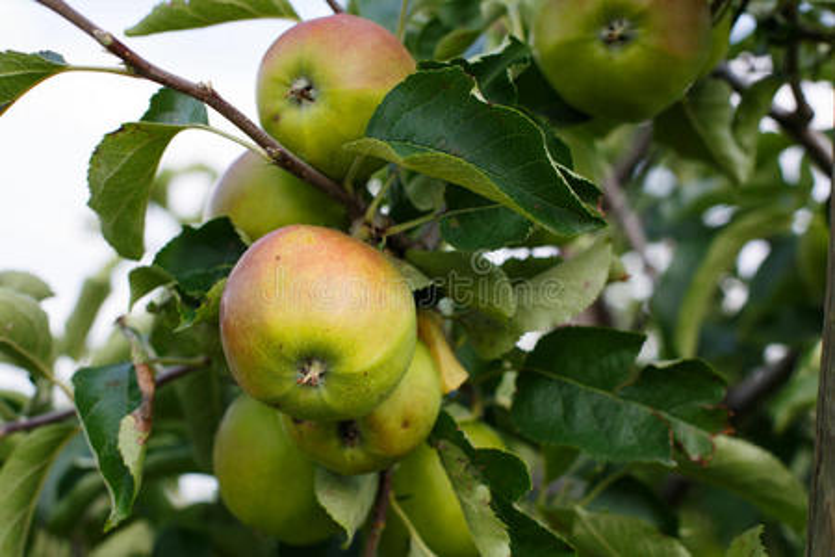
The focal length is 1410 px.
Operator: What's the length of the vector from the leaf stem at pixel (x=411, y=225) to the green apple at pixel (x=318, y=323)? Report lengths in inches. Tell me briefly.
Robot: ~3.5 in
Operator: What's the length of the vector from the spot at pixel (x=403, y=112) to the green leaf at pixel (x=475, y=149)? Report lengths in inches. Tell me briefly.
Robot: ~1.2 in
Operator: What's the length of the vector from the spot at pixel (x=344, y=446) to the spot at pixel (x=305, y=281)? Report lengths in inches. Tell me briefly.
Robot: ~3.0 in
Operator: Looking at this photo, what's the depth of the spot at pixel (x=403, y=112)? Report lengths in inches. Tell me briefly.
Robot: 20.1 in, roughly.
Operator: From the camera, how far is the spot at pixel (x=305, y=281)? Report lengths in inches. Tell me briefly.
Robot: The depth is 19.1 in.
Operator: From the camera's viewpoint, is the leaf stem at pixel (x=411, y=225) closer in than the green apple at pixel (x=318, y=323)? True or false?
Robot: false
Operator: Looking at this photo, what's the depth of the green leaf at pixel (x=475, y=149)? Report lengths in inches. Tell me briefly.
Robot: Roughly 19.8 in.
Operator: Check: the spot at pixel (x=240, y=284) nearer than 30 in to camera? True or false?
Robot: true
